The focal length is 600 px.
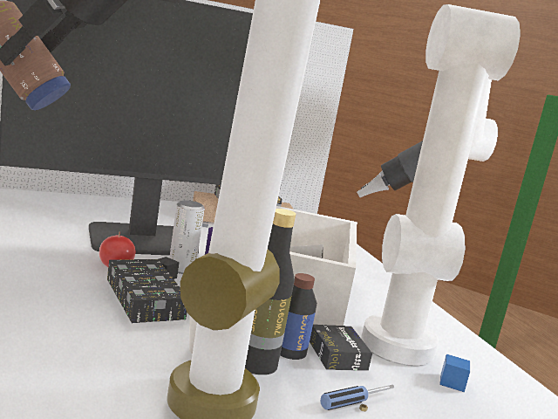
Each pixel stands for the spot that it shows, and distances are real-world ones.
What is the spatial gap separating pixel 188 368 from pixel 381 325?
36.6 cm

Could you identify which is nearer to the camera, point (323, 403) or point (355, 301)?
point (323, 403)

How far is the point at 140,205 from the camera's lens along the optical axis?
127.1cm

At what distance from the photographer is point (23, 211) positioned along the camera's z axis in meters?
1.33

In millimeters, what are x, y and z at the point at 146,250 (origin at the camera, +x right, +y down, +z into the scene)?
(-267, 82, 1212)

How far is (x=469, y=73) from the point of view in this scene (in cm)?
86.4

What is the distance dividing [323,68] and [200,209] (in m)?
0.72

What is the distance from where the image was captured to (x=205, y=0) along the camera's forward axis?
1.51 m

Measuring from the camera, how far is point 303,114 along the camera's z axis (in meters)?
1.69

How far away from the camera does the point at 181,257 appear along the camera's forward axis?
1135mm

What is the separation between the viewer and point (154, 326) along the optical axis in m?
0.93

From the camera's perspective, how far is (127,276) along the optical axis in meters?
1.00

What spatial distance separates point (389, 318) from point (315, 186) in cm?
83.8

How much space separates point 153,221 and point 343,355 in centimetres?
57.4

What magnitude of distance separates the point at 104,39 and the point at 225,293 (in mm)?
689

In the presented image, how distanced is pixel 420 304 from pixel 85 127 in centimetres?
71.4

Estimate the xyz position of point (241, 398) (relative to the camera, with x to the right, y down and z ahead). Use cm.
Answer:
(-4.5, 22.5, 71.8)

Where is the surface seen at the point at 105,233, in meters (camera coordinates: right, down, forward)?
(-0.367, 0.051, 1.261)

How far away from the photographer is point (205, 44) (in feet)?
3.96
